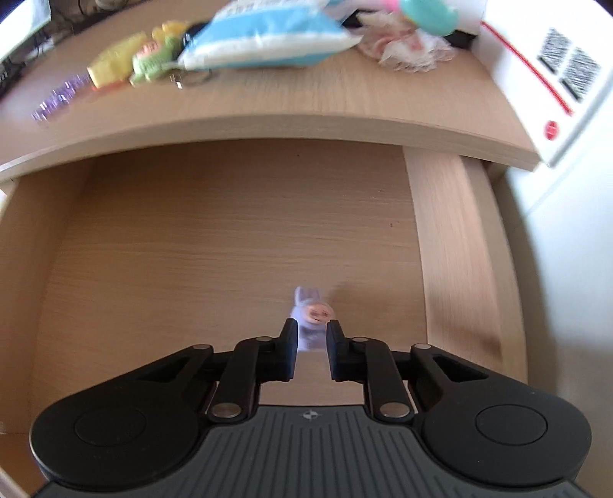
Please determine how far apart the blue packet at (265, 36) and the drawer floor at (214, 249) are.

16.5 cm

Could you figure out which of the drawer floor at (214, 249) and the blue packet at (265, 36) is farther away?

The more distant is the drawer floor.

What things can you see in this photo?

There is a wooden drawer with a small purple figure in it, a desk top holding a blue and white packet and some small colourful items, and a white surface with printed codes.

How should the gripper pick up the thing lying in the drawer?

Close the fingers gently around its sides and lift it straight up, clear of the drawer's walls and the top overhead.

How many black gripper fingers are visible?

There are two black gripper fingers.

